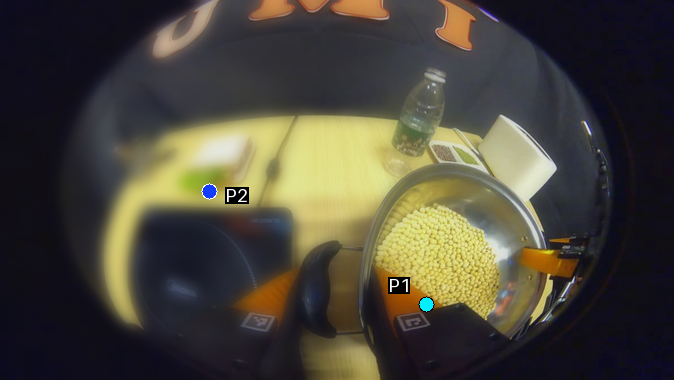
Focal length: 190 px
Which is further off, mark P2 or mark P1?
mark P2

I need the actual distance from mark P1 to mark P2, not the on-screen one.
33.0 centimeters

